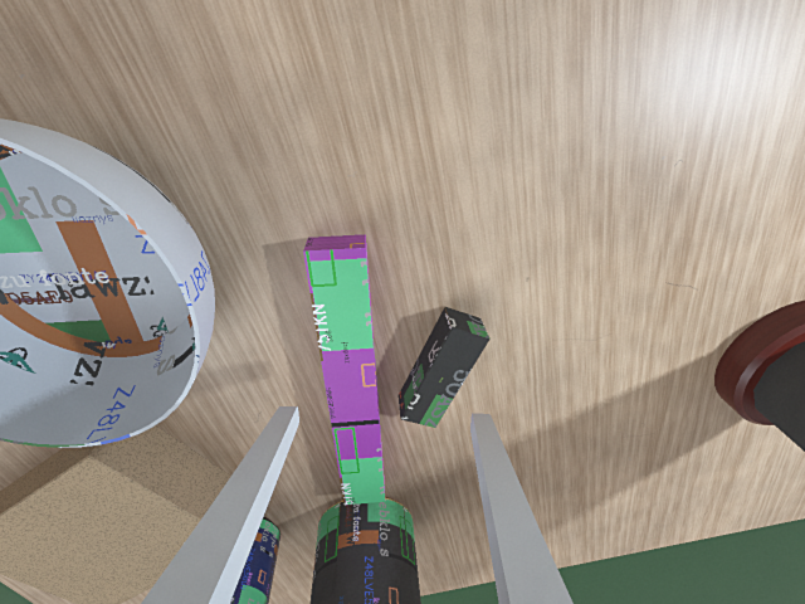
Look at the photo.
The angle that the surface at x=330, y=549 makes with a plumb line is 0°.
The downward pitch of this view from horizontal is 60°.
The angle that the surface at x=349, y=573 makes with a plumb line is 0°.
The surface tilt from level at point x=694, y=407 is 0°.
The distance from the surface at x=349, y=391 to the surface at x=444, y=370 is 6 centimetres.
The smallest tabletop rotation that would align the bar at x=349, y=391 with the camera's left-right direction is 88°.
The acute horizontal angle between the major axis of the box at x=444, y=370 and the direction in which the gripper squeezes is 68°.
